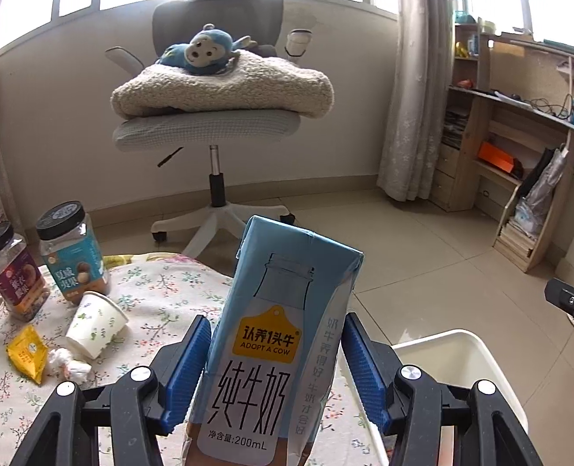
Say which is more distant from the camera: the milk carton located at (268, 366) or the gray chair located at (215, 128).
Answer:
the gray chair
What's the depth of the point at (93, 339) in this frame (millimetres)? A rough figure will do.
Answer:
271 mm
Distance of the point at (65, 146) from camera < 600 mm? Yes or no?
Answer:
no
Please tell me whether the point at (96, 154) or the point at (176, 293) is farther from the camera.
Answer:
the point at (96, 154)
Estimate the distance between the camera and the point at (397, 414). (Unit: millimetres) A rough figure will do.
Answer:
59 mm
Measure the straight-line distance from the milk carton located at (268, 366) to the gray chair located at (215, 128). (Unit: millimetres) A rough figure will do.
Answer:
581 mm
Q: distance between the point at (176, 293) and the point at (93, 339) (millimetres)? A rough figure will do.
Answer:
163 mm
